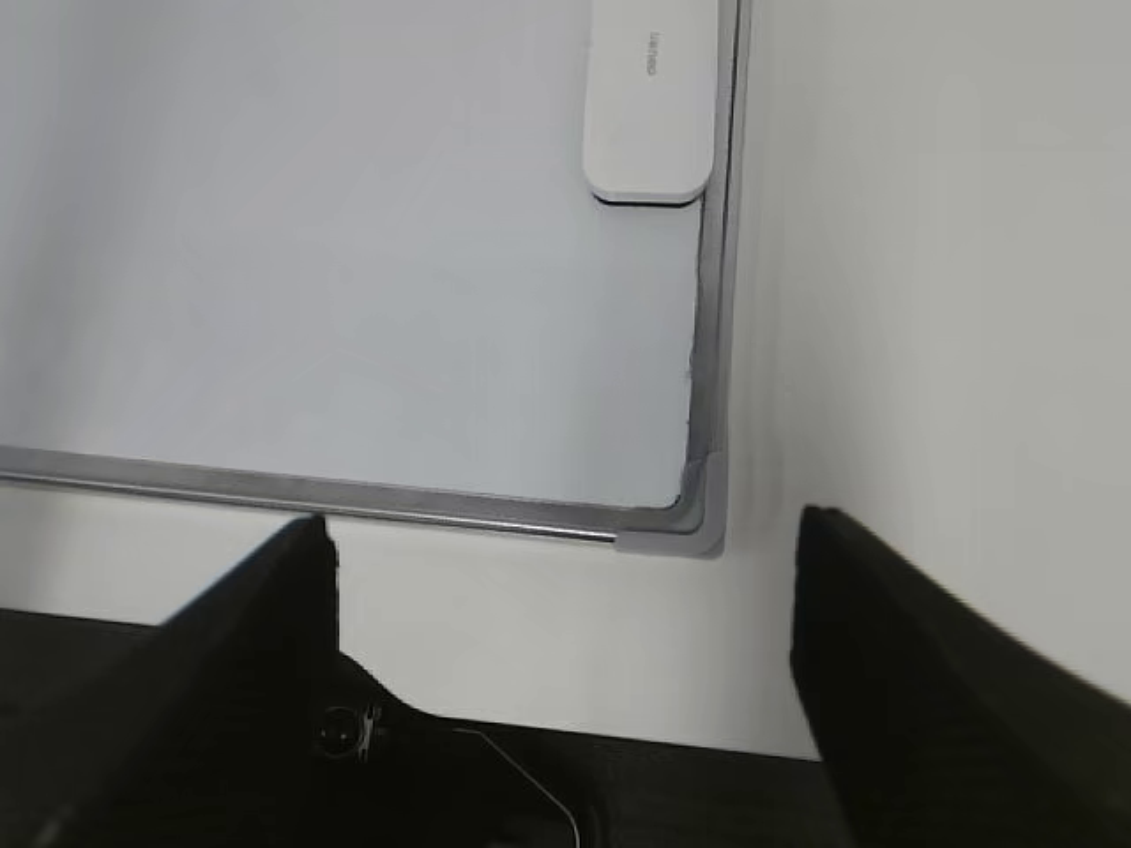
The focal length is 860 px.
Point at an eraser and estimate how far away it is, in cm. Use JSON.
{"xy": [654, 99], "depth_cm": 43.1}
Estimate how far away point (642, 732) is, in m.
0.371
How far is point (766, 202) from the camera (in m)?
0.425
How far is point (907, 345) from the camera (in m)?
0.402
